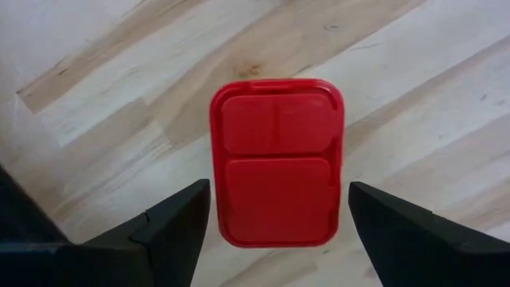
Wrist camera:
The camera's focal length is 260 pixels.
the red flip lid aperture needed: 49mm.
